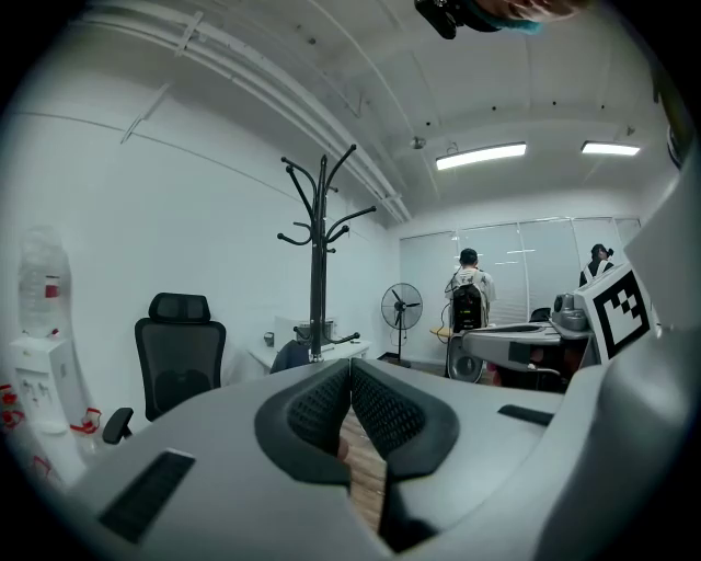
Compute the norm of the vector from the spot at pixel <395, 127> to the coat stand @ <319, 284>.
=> 3.12 meters.
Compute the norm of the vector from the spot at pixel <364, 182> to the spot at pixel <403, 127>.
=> 1.33 meters.
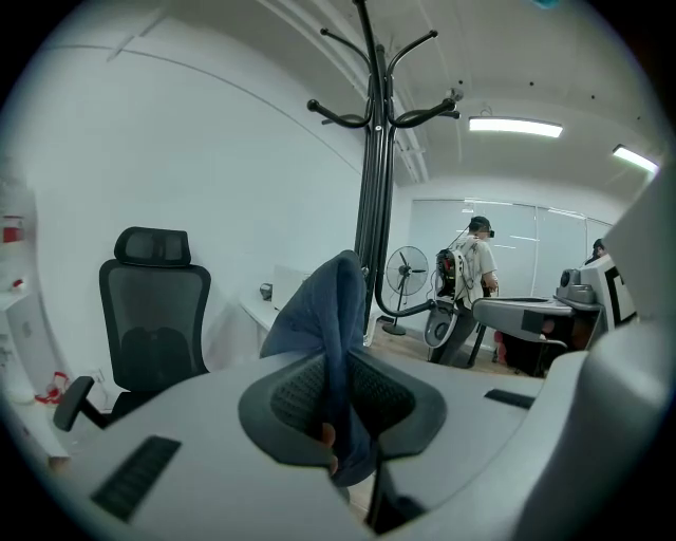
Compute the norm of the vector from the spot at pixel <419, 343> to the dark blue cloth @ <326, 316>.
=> 2.79 meters.
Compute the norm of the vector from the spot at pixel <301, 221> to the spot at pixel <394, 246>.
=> 2.05 meters.
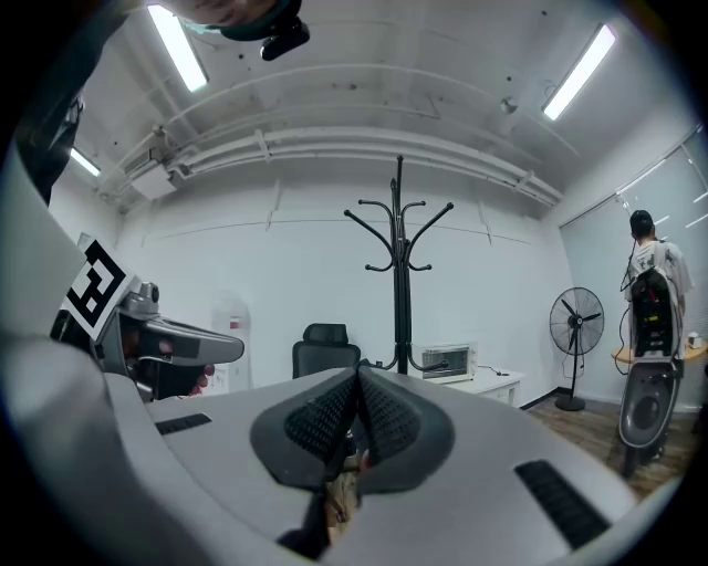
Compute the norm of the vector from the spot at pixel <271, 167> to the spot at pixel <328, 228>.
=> 1.35 meters.
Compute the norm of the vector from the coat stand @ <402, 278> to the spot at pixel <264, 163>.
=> 2.59 meters.
